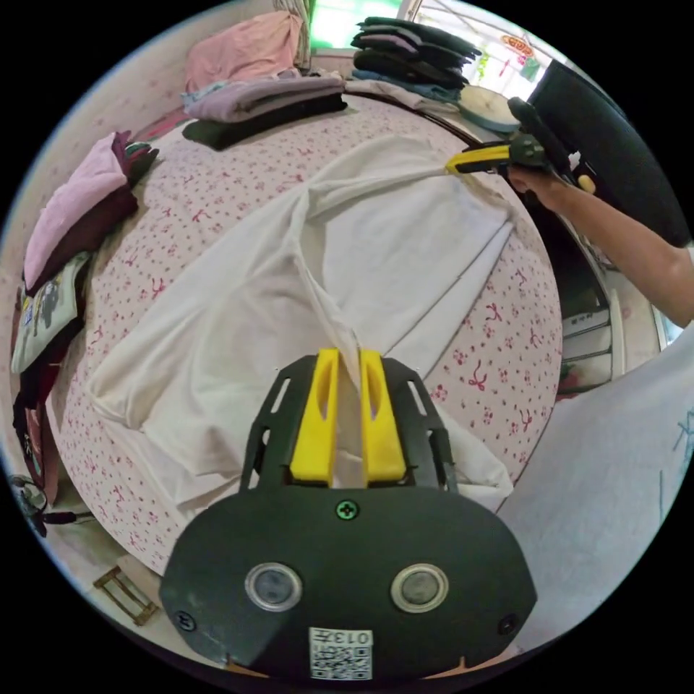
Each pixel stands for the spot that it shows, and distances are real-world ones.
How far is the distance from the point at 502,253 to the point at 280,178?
335mm

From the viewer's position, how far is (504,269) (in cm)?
22.3

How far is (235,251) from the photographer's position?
17.9cm

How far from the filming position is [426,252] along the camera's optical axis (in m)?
0.201

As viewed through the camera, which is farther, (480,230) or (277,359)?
(480,230)

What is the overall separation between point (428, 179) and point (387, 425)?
1.103 ft

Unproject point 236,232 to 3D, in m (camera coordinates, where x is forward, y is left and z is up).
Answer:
(0.185, 0.128, 0.133)

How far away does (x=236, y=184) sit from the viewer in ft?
0.660

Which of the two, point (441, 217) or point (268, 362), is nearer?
point (268, 362)

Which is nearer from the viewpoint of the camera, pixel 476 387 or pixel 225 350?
pixel 225 350

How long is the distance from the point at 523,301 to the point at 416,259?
0.581 feet

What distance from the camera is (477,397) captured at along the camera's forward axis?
0.186m

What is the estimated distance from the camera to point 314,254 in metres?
0.180

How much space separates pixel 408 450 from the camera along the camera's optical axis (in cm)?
6.5

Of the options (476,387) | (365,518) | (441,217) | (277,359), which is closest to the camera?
(365,518)

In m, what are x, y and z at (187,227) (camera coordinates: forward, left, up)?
(0.182, 0.208, 0.159)

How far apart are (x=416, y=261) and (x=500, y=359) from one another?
14.8 centimetres

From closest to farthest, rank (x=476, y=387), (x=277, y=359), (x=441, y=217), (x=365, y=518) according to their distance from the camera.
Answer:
(x=365, y=518)
(x=277, y=359)
(x=476, y=387)
(x=441, y=217)

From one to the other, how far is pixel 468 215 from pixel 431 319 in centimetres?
19.3

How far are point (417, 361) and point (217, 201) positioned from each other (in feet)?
1.044

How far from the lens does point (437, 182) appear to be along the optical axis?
0.224 metres

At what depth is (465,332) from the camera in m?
0.197

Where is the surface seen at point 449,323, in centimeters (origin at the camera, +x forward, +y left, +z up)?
(18.8, -10.0, 2.7)
